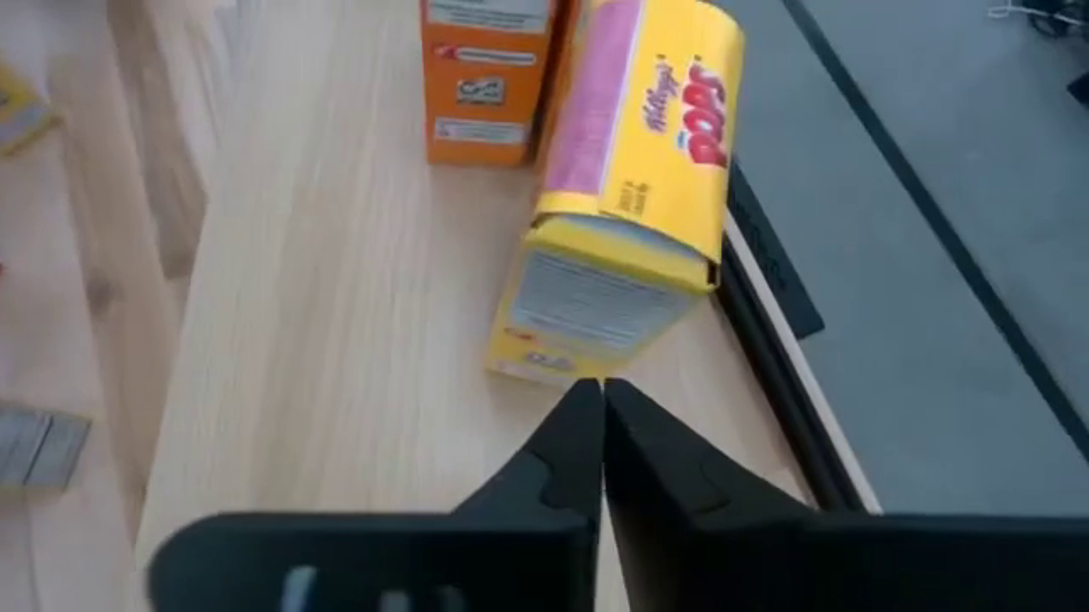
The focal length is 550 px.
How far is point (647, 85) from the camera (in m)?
0.115
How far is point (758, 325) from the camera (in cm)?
39.9
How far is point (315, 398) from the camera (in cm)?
20.0
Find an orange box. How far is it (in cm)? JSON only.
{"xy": [485, 36], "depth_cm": 17.5}
